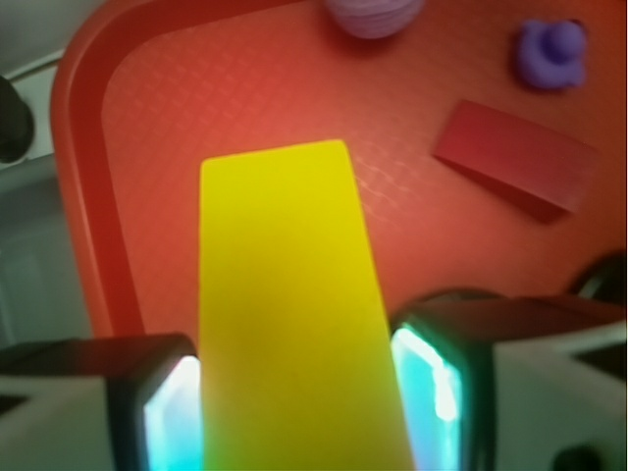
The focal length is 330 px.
Point (541, 43) lies at roughly 4.8 inches from the camera.
The segment joining the purple duck at (551, 54) and point (519, 174) has a length of 2.1 inches.
The camera sees the purple duck at (551, 54) at a depth of 4.7 inches.
